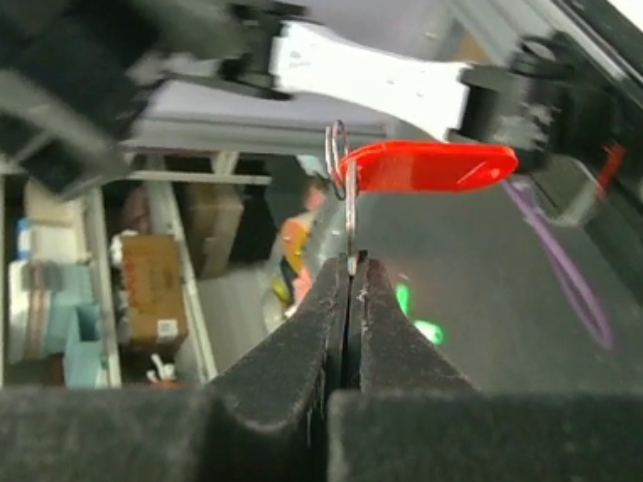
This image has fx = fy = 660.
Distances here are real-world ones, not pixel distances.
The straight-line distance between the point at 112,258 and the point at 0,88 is 2.33 m.
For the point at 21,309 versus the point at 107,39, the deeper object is the point at 21,309.
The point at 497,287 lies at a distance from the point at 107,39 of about 0.50 m.
